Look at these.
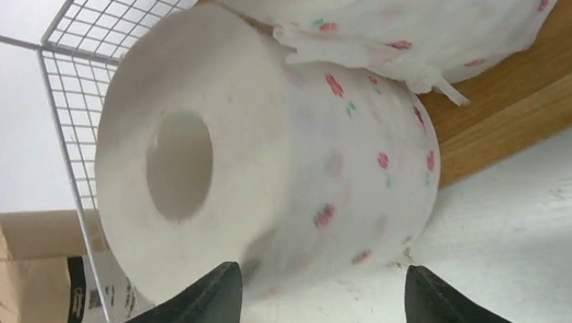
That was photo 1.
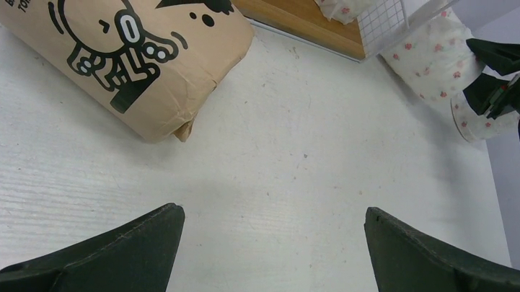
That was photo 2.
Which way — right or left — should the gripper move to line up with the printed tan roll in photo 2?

left

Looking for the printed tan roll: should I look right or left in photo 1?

left

